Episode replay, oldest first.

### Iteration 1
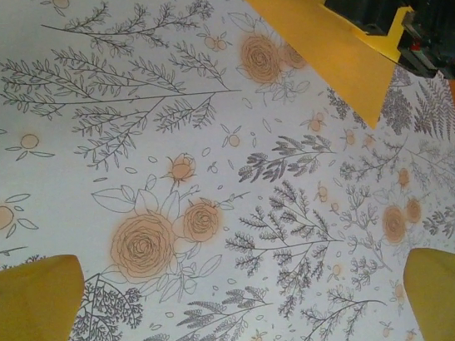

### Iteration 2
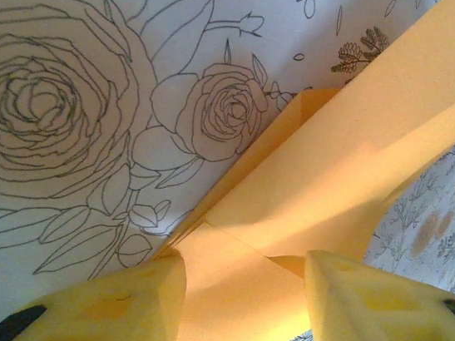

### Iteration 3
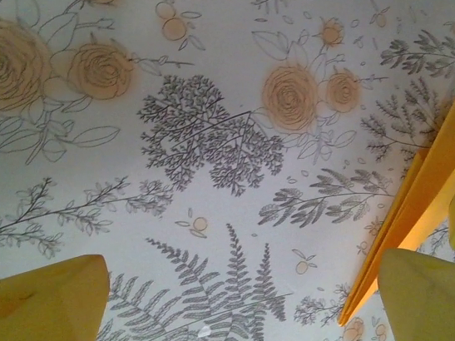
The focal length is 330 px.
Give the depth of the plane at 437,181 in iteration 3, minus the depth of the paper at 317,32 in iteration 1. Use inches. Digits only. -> -3.5
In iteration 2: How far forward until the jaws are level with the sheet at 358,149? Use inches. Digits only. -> 1.4
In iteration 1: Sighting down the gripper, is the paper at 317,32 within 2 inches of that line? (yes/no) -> no
